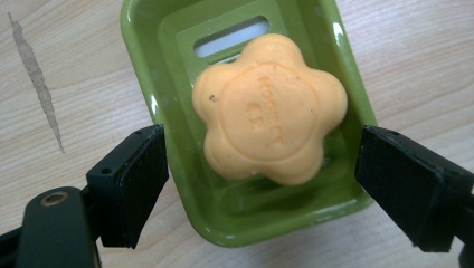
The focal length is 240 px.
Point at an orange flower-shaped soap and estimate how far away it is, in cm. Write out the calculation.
Location: (268, 109)
Endpoints: (209, 68), (321, 162)
Apparent span = sqrt((321 - 209)^2 + (162 - 68)^2) = 146 px
Actual span: about 6.0 cm
Distance from the camera = focal length * actual span / apparent span = 240 * 6.0 / 146 = 9.9 cm
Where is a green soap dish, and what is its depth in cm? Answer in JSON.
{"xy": [168, 72], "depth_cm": 13.4}
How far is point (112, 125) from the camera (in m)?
0.15
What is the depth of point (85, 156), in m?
0.15
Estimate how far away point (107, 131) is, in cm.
15.1
